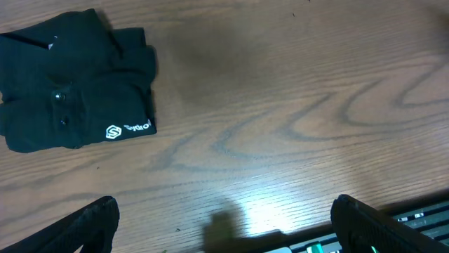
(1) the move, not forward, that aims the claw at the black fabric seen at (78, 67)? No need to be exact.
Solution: left 0.21 m and up 0.00 m
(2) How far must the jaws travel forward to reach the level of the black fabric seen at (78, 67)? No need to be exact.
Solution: 0.26 m
